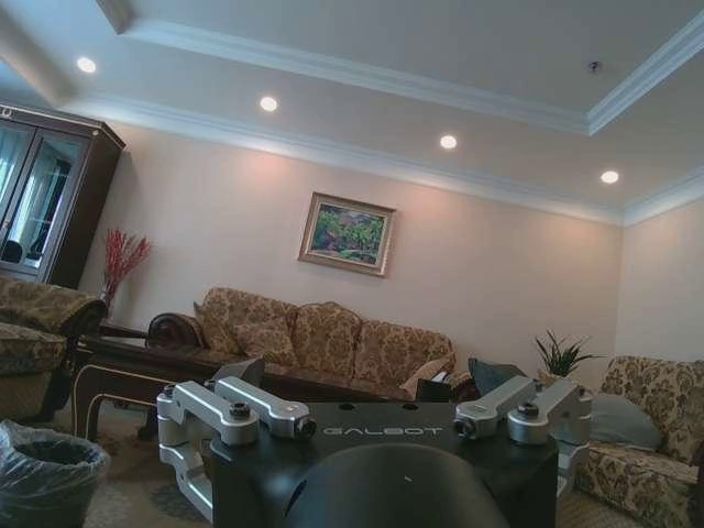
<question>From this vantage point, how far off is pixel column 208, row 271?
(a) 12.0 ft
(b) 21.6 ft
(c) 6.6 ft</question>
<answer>a</answer>
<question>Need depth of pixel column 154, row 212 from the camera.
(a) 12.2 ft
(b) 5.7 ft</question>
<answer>a</answer>
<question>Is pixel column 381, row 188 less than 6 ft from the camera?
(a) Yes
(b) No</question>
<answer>b</answer>
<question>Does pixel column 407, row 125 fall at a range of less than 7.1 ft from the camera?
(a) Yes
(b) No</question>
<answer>b</answer>
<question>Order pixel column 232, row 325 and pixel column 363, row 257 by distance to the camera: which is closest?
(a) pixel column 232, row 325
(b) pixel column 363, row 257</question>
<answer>a</answer>
